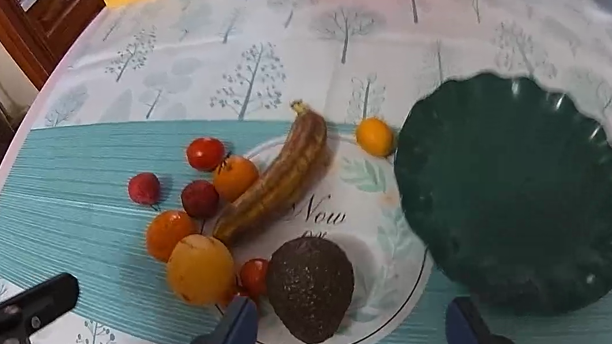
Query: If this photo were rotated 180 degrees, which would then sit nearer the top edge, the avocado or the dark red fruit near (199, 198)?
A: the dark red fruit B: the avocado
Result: B
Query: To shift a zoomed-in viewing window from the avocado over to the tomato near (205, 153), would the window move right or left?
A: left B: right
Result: A
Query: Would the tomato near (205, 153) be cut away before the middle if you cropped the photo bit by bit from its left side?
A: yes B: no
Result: A
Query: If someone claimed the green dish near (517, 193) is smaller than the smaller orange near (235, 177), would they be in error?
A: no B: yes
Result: B
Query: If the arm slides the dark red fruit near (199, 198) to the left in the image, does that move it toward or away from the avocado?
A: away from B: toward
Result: A
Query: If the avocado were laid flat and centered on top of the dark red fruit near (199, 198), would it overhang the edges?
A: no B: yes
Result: B
